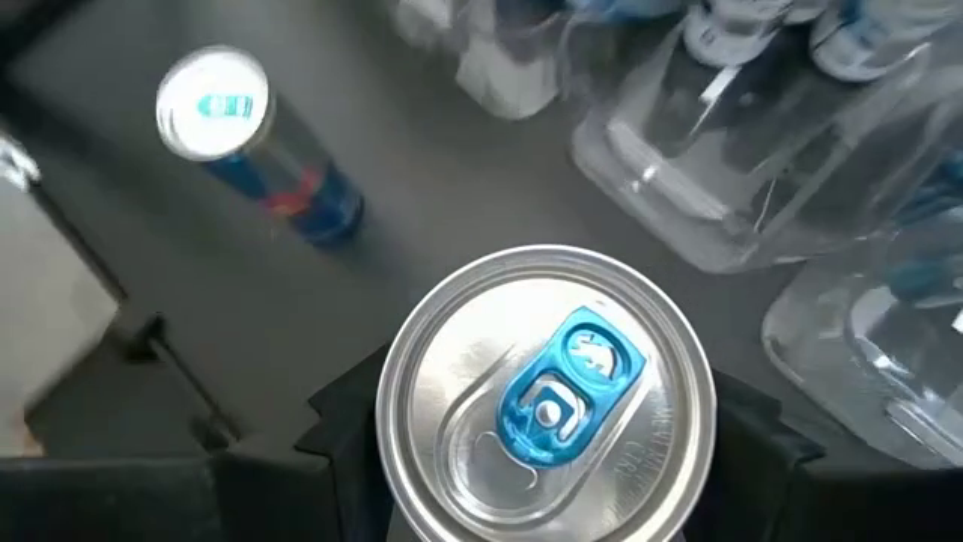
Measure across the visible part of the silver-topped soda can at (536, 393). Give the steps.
Physical span ≈ 5.2 cm
Endpoints: (378, 393), (713, 393)
Span in the image = 713 − 378 = 335 px
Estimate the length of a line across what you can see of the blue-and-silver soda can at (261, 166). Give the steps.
Physical span ≈ 13.6 cm
Endpoints: (179, 61), (321, 244)
Span in the image = √((321 − 179)² + (244 − 61)²) = 232 px
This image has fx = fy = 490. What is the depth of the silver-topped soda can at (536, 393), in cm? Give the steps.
Depth = focal length × physical span ÷ span in the image = 490 × 5.2 ÷ 335 = 7.6 cm
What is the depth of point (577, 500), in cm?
7.6
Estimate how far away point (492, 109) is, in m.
0.357
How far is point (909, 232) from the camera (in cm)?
31.2
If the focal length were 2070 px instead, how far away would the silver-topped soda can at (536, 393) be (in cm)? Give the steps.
Depth = focal length × physical span ÷ span in the image = 2070 × 5.2 ÷ 335 = 32.1 cm
